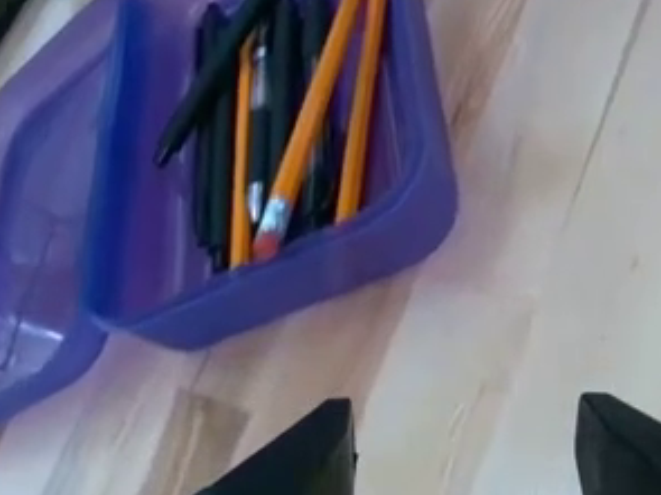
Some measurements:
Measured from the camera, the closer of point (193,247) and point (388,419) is point (388,419).
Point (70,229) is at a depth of 376 mm.
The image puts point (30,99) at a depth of 445 mm.
